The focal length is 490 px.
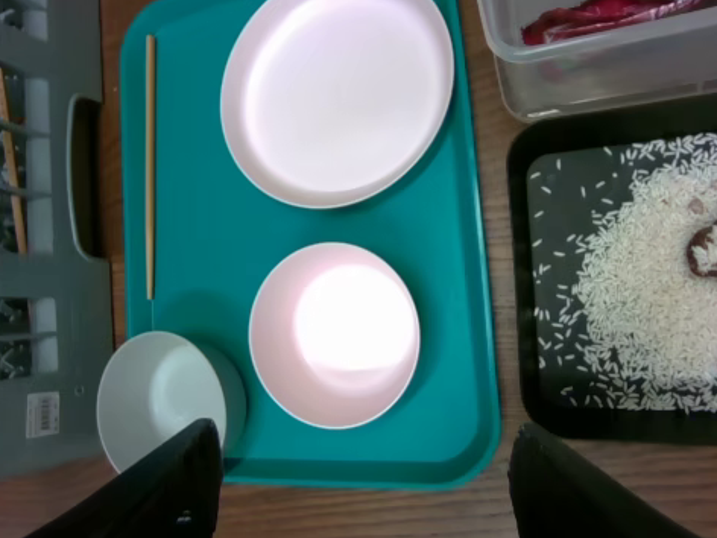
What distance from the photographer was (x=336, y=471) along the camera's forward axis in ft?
1.17

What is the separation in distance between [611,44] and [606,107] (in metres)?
0.07

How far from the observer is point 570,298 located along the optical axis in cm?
31.6

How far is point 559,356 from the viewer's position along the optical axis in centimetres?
31.6

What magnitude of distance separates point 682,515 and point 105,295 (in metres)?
0.47

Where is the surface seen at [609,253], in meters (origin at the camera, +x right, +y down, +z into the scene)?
(0.159, -0.010, 0.309)

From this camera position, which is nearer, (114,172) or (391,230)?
(391,230)

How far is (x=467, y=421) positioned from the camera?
1.093 feet

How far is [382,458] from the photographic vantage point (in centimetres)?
35.2

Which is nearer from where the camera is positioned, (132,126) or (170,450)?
(170,450)

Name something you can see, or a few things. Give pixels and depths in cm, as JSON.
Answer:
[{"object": "black tray", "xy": [535, 224], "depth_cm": 32.7}]

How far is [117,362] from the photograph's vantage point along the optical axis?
1.267 feet

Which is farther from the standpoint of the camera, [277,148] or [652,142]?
[277,148]

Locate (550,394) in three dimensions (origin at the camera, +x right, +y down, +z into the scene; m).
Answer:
(0.124, 0.081, 0.317)

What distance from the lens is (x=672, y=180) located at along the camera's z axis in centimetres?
29.9

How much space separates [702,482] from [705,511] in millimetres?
16

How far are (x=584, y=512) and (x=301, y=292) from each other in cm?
30.1

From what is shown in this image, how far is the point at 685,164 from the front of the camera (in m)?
0.30
